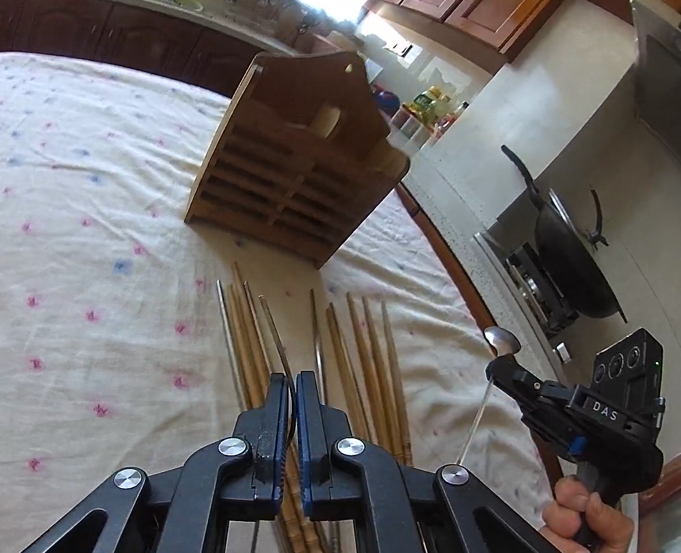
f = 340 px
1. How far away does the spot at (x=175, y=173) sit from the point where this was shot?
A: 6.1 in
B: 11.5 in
B
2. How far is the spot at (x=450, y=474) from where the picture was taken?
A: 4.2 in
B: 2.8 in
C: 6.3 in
B
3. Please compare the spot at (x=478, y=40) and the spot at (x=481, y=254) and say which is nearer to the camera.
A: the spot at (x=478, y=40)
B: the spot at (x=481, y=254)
B
